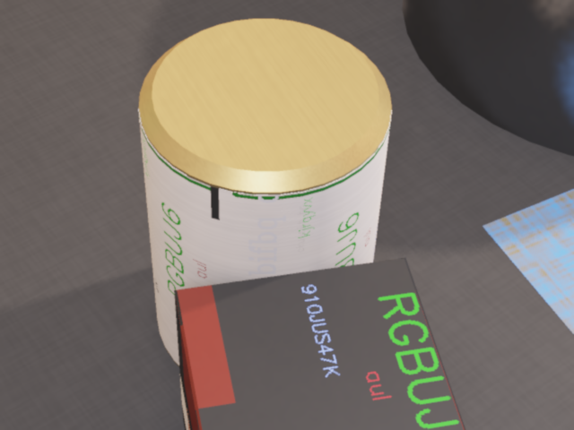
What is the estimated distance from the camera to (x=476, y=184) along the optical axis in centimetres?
47.9

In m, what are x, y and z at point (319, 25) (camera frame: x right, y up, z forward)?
(0.015, 0.086, 0.543)

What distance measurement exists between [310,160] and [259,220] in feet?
0.074

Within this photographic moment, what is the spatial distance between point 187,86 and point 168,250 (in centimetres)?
5.2

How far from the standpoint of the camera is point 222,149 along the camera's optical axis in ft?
1.092

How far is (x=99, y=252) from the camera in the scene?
45.0 centimetres

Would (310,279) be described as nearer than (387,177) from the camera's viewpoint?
Yes

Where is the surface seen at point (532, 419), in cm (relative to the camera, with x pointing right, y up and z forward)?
(8.3, -6.9, 40.6)

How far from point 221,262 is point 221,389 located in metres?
0.043

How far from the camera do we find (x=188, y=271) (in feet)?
1.198

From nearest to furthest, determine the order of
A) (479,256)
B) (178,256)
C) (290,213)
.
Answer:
(290,213)
(178,256)
(479,256)

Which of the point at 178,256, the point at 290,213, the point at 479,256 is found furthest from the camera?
the point at 479,256

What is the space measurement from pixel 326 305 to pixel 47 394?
11.6 cm

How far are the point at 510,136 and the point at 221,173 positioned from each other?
203 mm

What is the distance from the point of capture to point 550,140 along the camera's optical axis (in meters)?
0.490

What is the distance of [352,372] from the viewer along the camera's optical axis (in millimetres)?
331

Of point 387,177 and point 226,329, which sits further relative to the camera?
point 387,177

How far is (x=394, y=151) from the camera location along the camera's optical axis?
49.0 centimetres

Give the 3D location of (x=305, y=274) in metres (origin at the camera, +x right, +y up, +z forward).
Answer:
(0.005, -0.018, 0.354)

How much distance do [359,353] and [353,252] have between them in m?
0.041

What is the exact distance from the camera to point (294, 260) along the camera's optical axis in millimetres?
351

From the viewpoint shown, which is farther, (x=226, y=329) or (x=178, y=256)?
(x=178, y=256)

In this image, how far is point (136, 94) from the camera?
20.04 inches
